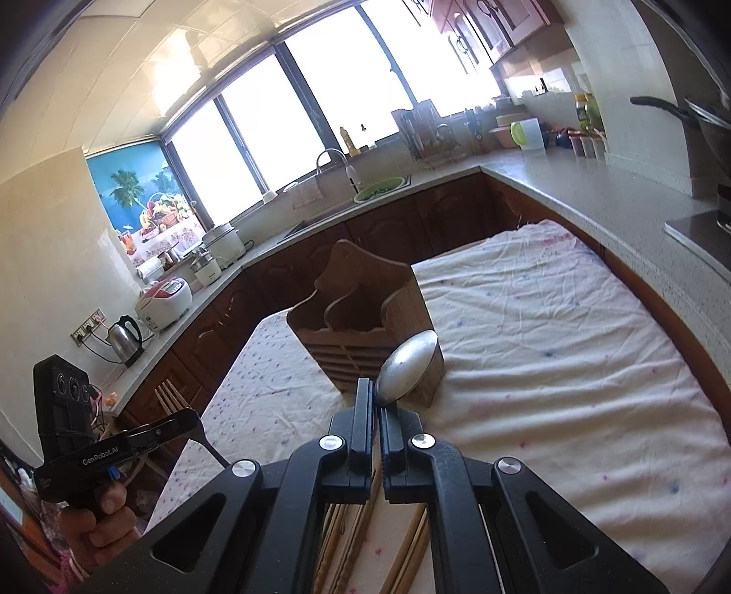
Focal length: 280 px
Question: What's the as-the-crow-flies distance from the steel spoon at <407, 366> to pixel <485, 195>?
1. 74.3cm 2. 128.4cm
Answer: 2

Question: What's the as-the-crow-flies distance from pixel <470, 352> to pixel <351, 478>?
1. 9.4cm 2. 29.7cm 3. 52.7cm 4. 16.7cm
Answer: 2

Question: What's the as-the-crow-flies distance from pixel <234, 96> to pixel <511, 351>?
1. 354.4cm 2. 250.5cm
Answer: 2

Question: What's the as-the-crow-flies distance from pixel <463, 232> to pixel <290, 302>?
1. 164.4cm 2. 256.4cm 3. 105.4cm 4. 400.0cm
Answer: 3

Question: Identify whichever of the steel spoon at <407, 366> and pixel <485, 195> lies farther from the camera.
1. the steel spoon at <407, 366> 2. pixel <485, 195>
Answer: 2

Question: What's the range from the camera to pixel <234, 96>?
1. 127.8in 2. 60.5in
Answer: 2

